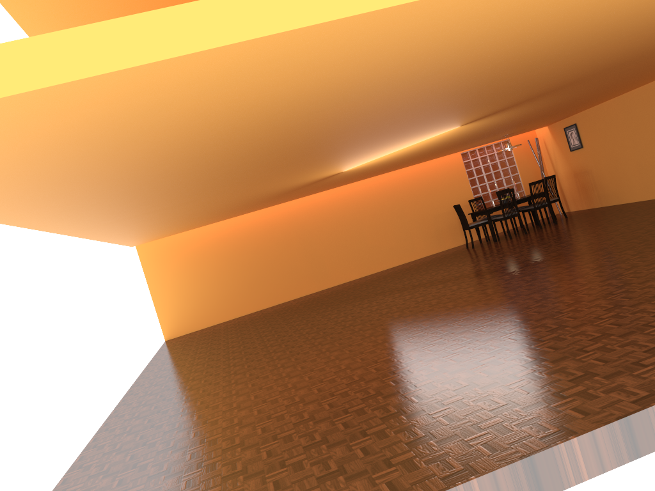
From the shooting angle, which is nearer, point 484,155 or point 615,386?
point 615,386

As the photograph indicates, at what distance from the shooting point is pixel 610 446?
214 cm

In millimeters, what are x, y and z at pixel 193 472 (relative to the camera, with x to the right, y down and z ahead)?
(-704, 1195, 2980)

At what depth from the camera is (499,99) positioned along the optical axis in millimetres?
5246

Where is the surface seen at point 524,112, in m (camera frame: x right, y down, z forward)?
(2.47, -1.67, 7.12)

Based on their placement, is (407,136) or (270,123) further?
(407,136)

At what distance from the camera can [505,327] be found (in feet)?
13.1

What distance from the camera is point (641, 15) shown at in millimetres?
3483

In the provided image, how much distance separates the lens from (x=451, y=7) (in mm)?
2255

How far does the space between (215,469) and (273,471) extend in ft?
1.38

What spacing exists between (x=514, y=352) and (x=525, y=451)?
1.28m

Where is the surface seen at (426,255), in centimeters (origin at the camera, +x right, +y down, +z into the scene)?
(189, 19, 1086)

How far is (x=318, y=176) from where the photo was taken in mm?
7203

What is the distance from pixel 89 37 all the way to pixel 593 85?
6108 millimetres

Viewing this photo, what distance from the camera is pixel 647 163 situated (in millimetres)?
8796

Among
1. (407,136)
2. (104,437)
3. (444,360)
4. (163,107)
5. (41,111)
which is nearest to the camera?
(41,111)

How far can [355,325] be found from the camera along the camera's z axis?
5858 mm

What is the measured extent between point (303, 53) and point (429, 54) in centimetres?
89

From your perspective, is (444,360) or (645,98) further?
(645,98)

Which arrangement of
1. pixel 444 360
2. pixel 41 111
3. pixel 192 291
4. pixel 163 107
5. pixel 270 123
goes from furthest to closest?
pixel 192 291 → pixel 444 360 → pixel 270 123 → pixel 163 107 → pixel 41 111

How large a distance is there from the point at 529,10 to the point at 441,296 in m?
3.72

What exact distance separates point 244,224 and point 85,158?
7395 millimetres

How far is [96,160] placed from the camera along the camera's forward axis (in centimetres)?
297
